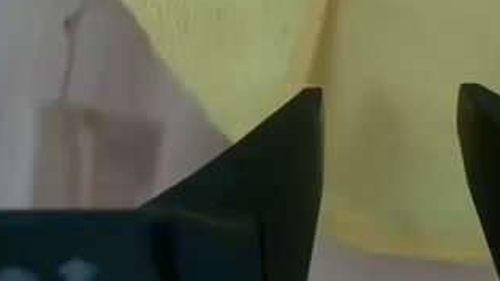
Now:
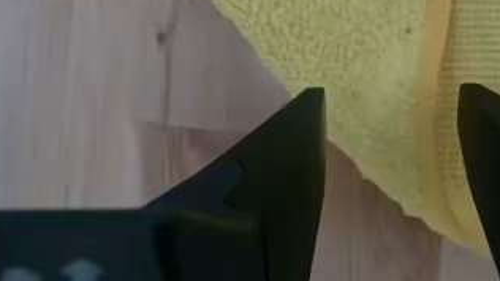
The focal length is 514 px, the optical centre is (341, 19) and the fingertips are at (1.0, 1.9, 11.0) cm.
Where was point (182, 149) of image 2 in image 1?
[78, 131]
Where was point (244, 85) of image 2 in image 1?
[137, 70]
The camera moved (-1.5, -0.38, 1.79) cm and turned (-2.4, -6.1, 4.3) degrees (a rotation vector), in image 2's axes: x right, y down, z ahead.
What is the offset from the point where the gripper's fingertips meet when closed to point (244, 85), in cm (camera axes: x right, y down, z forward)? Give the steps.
In image 1: (137, 70)
Lens distortion: small
Corrected for the turn = (137, 70) rotated by (2.4, 6.1, -4.3) degrees = (202, 59)
Disparity in x = 202 − 244 = -42 px
Pixels from centre = 202 − 341 = -139 px
Depth = (focal length × move right − pixels from centre × move ahead) / disparity = (514 × (-1.5) − (-139) × 1.79) / (-42) = (-771 − (-248.81)) / (-42) = -522.19 / (-42) = 12.4 cm
Right of the camera = (x − centre x) × depth / focal length = (244 − 341) × 12.4 / 514 = -2.3 cm
Down from the camera = (y − centre y) × depth / focal length = (85 − 19) × 12.4 / 514 = 1.6 cm
From the fingertips = (right, down, depth) − fingertips = (-2.3, 1.6, 12.4) − (1.0, 1.9, 11.0) = (-3.3, -0.3, 1.4) cm
Would the fingertips close on that exact spot? maybe
